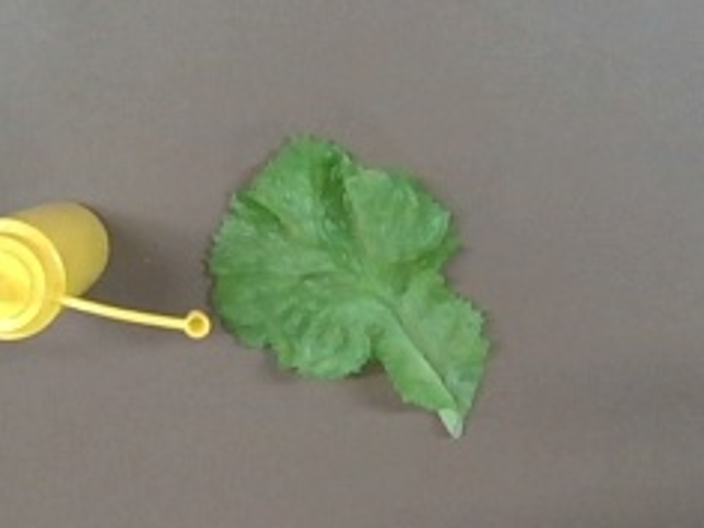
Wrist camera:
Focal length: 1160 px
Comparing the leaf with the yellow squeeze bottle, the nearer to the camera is the yellow squeeze bottle.
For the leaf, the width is 5.7 inches.
